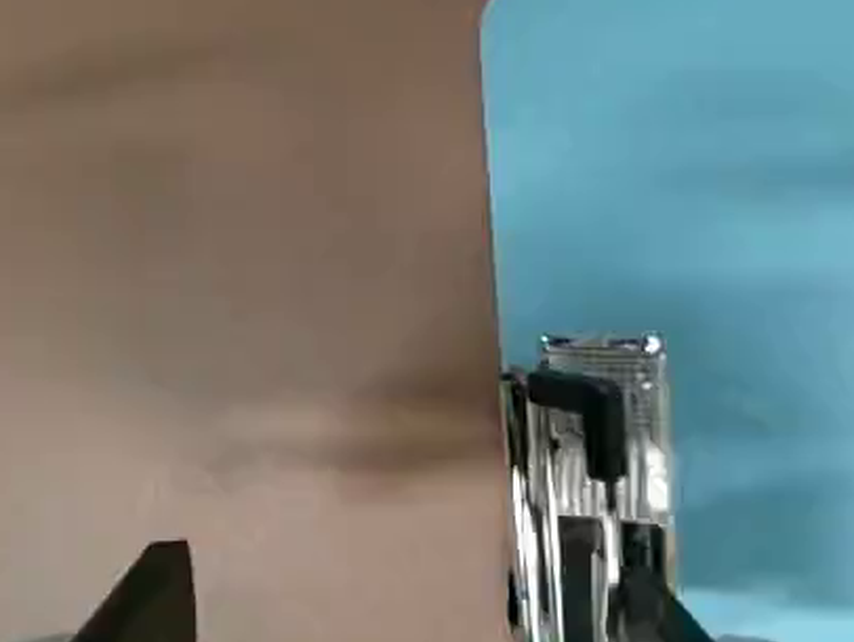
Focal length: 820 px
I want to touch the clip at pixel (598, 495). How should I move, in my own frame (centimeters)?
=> Right: 3.5 cm, then up: 1.5 cm, then back: 0.9 cm
